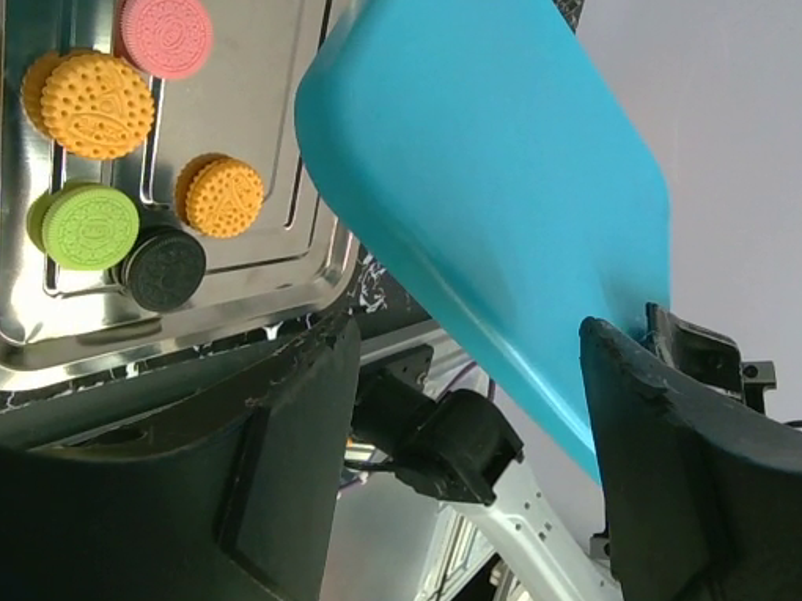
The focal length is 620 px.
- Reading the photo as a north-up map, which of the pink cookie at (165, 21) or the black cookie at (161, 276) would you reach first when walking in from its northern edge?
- The pink cookie.
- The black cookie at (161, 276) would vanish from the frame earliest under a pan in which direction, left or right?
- Right.
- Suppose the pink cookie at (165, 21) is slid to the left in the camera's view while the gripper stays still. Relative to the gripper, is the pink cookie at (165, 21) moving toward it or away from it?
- Away from it.
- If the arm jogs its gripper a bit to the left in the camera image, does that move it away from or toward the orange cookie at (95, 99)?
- Toward.
